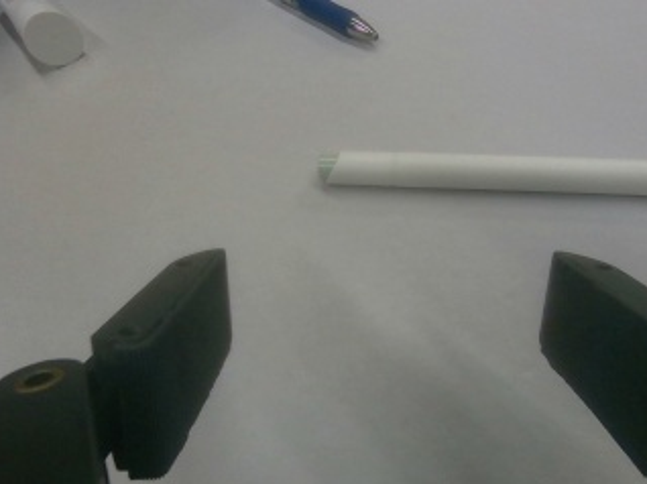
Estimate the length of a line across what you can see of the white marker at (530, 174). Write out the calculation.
Physical span ≈ 1.2 cm
Edges: (530, 191), (531, 156)
Apparent span = √((531 - 530)² + (191 - 156)²) = 35 px
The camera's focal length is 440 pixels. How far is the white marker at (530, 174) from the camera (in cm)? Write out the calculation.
Depth = focal length · physical span / apparent span = 440 · 1.2 / 35 = 15.1 cm
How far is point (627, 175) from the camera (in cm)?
15.3
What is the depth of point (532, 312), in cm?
13.8
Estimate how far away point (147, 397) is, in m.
0.063
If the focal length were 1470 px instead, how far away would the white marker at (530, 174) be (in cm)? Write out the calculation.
Depth = focal length · physical span / apparent span = 1470 · 1.2 / 35 = 50.4 cm
